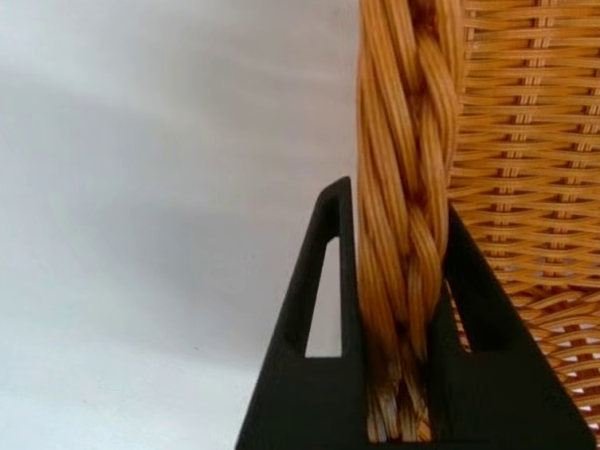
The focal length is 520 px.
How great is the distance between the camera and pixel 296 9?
0.156 m

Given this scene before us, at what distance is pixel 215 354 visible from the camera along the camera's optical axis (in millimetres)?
205

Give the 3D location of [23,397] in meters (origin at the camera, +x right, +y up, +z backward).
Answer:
(-0.104, -0.065, -0.204)

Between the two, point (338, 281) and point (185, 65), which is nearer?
point (185, 65)

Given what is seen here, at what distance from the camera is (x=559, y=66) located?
0.146 m

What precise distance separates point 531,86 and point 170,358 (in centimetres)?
16.0

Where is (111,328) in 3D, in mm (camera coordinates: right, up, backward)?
(-68, -38, -195)

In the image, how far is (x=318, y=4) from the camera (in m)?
0.156

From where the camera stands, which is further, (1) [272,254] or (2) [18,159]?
(1) [272,254]

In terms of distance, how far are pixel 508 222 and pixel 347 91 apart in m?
0.068

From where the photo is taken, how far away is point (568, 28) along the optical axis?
14.2 cm

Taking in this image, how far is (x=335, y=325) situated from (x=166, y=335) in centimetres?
6.4

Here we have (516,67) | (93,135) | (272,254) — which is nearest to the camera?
(516,67)

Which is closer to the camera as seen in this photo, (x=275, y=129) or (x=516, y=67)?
(x=516, y=67)

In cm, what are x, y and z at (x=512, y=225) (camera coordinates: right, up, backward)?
(7.0, 0.0, -16.4)

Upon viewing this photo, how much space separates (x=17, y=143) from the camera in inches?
6.50

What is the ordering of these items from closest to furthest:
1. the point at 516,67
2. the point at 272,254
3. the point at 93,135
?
the point at 516,67
the point at 93,135
the point at 272,254

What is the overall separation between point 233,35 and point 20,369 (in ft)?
0.473

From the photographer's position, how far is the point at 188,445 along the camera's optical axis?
22.3cm

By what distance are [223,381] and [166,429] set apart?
0.033 m

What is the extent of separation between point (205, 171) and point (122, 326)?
0.223 ft

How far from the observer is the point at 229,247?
0.187 metres

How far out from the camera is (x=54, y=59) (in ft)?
0.512
